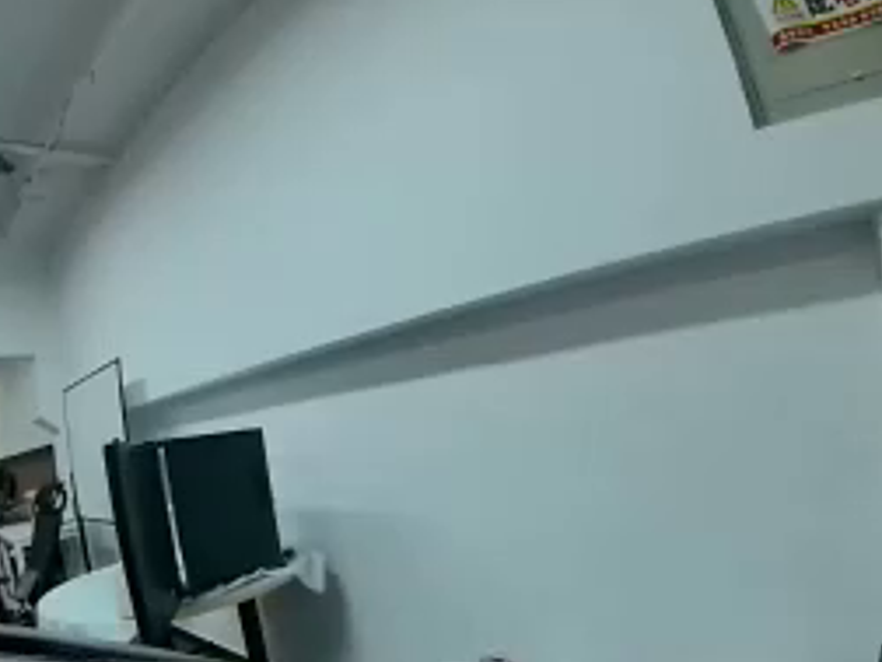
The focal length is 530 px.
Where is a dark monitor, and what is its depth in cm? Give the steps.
Position in the image: (215, 474)
Edge pixels: (209, 436), (234, 578)
Span in the image = √((234 − 209)² + (578 − 436)²) = 144 px
Physical span ≈ 44.9 cm
Depth = focal length × physical span ÷ span in the image = 530 × 44.9 ÷ 144 = 165.3 cm
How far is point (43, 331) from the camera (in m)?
3.516
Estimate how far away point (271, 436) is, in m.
2.144
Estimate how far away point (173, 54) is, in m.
2.130
